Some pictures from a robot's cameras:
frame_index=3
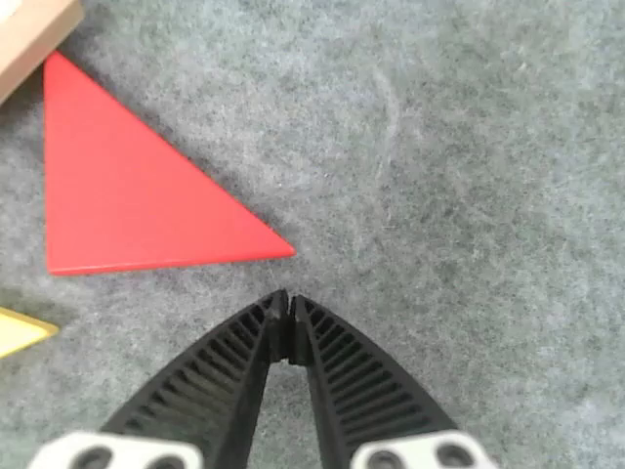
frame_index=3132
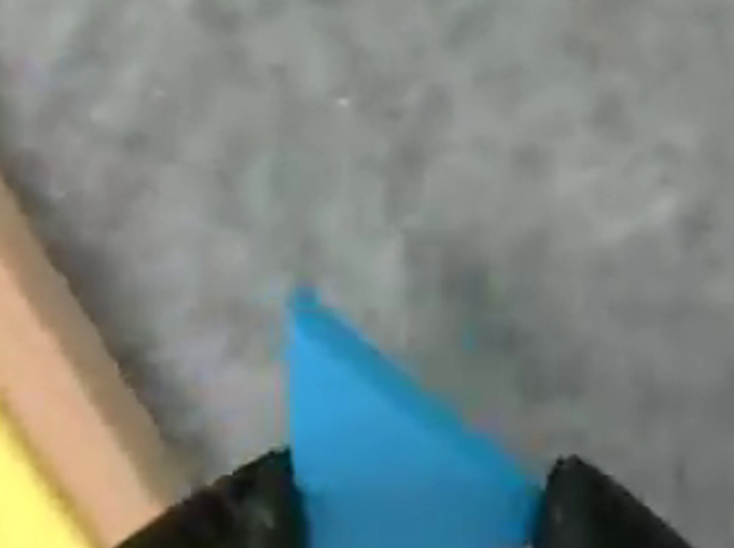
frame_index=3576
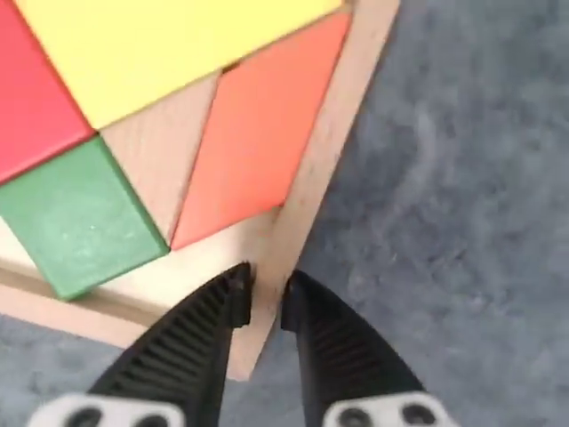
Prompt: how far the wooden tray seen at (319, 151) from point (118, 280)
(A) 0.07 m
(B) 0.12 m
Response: A

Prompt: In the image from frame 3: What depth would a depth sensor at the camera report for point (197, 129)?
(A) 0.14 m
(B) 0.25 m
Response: A

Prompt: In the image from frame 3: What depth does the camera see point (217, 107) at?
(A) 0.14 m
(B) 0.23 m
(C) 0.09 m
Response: A

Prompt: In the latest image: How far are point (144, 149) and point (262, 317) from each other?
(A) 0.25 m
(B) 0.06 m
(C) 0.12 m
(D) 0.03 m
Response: B

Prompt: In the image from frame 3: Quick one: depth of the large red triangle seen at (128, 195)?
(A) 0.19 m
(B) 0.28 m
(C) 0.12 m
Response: C

